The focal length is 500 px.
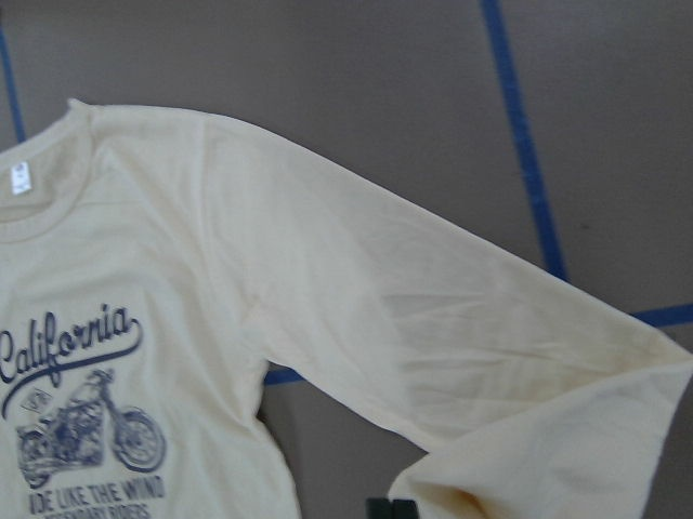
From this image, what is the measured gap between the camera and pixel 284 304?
352 millimetres

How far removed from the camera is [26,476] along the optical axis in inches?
17.52

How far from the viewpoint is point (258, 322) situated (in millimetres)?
359

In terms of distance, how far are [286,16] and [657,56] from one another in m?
0.231

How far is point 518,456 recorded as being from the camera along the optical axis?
0.222 m

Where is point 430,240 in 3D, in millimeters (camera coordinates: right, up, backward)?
(52, 11, -316)

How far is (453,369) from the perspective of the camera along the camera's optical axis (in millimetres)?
314

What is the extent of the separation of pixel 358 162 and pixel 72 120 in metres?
0.255

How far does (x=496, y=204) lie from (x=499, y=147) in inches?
1.35

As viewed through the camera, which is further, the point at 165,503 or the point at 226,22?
the point at 165,503

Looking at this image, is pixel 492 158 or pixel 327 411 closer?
pixel 492 158

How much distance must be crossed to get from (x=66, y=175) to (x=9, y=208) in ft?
0.251

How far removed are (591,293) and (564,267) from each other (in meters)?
0.021

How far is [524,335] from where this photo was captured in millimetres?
298

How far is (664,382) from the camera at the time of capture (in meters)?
0.253

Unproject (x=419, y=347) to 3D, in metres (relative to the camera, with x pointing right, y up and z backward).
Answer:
(0.046, -0.058, -0.321)

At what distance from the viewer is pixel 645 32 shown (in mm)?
271

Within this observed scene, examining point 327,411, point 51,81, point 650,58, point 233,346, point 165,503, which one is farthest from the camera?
point 51,81

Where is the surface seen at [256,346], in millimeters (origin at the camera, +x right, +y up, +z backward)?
(-66, -64, -361)

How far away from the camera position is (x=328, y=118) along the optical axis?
338 millimetres

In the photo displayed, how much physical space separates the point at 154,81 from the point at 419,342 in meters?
0.281

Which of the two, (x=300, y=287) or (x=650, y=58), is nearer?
(x=650, y=58)

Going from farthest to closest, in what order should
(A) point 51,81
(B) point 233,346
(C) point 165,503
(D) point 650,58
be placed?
(A) point 51,81 → (C) point 165,503 → (B) point 233,346 → (D) point 650,58
